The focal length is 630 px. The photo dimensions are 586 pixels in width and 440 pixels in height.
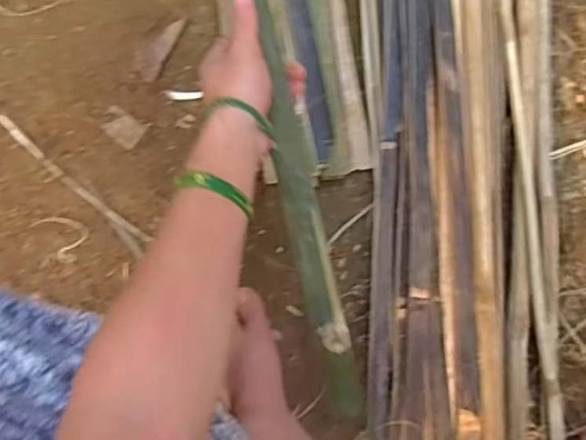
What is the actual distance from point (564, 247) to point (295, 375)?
1.178 feet

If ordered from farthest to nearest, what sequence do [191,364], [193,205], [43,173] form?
[43,173], [193,205], [191,364]

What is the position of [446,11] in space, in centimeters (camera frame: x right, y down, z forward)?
(18.0, -24.8, 74.2)

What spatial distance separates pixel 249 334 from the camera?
0.715m

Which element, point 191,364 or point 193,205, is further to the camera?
point 193,205

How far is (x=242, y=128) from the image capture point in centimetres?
47.4

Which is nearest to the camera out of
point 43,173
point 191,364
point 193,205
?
point 191,364

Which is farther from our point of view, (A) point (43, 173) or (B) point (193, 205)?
(A) point (43, 173)

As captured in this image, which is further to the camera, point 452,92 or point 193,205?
point 452,92

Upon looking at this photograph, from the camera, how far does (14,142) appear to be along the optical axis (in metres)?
0.733

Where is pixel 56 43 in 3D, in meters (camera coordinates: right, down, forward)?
(-0.298, -0.222, 0.757)

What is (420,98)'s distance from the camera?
72.3cm

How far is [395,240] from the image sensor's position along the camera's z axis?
2.353ft

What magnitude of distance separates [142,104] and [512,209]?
0.460 metres

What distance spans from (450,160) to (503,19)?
190 mm

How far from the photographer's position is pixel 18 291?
72.0 cm

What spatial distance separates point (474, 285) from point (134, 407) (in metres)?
0.490

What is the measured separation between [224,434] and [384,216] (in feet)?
0.972

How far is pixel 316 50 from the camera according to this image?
0.717 m

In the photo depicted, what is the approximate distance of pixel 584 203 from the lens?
0.785 meters

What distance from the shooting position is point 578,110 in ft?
2.561

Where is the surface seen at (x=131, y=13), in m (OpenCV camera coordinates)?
(-0.204, -0.260, 0.762)

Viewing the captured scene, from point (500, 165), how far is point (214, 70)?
0.398 metres
